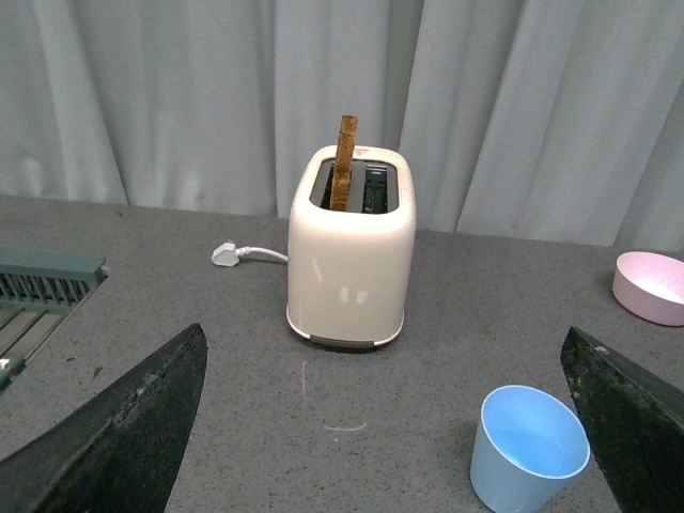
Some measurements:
What is the distance between the camera and point column 248, row 212?
[a] 74.8 centimetres [b] 46.6 centimetres

a

What is the distance between the camera and point column 570, row 376?
[a] 13.7 centimetres [b] 9.7 centimetres

b

What is the distance between the camera and point column 152, row 44?
[a] 36.1 centimetres [b] 61.4 centimetres

b

What is the distance between the camera and point column 600, row 72?
[a] 34.9 centimetres [b] 57.2 centimetres

b

What is the distance between the camera and point column 221, row 352?
[a] 46.6 centimetres [b] 22.1 centimetres [c] 10.5 centimetres

a

What is the distance between the camera and point column 191, row 404?
[a] 6.3 centimetres [b] 9.1 centimetres

b

